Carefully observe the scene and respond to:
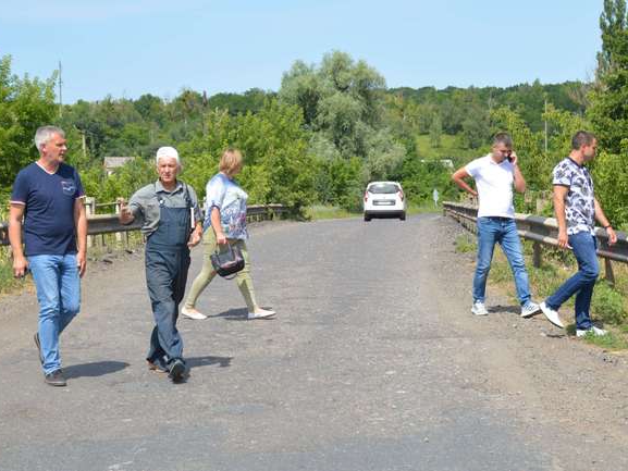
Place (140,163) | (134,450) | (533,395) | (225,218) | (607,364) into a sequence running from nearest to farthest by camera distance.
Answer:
1. (134,450)
2. (533,395)
3. (607,364)
4. (225,218)
5. (140,163)

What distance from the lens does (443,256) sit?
1754cm

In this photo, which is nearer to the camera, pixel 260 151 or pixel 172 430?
pixel 172 430

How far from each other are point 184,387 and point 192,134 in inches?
1466

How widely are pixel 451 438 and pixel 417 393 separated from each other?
115 centimetres

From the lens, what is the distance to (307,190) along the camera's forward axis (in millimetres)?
42688

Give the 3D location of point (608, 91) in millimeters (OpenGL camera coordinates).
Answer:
(11429, 5568, -35968)

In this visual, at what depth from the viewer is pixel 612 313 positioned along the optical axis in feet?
29.6

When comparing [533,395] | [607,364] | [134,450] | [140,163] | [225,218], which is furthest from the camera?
[140,163]

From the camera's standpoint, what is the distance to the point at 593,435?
198 inches

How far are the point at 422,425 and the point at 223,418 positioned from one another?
46.4 inches

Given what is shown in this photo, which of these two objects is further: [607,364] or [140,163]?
[140,163]

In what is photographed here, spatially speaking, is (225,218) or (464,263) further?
(464,263)

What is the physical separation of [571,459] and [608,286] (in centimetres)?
615

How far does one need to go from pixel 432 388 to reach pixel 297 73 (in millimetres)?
63765

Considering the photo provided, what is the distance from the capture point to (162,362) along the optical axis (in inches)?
274

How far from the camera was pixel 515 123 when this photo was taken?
18.6m

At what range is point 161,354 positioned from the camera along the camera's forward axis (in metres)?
6.91

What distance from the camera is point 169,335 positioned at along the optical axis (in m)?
6.61

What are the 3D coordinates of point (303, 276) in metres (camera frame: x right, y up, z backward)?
(-0.16, -0.62, -13.88)

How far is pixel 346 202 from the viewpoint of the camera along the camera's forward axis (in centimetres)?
6404

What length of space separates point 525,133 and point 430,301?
873cm

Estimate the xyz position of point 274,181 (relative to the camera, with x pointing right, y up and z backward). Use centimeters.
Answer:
(-173, 240, -4067)
